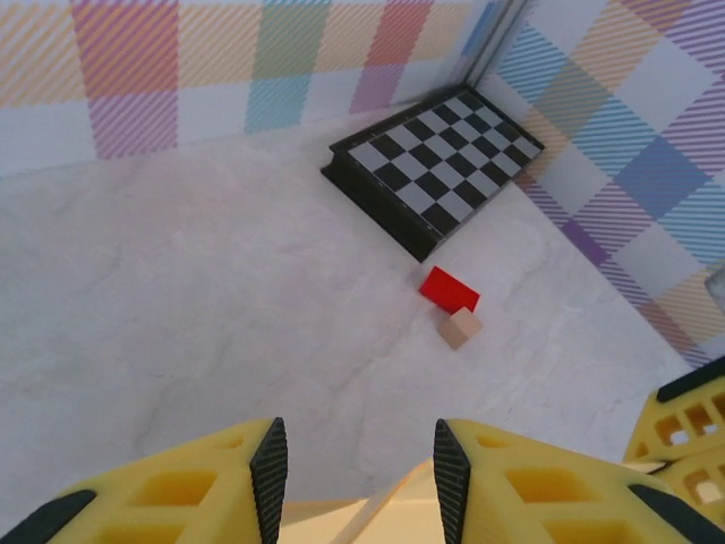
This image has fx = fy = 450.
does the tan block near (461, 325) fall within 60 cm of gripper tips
yes
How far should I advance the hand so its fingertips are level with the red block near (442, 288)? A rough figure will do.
approx. 38 cm
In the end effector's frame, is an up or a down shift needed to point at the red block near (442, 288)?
down
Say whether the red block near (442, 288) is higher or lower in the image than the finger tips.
higher
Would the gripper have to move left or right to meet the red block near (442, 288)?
right
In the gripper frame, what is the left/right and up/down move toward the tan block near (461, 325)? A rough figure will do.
11 cm right and 18 cm down
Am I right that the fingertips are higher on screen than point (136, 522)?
yes
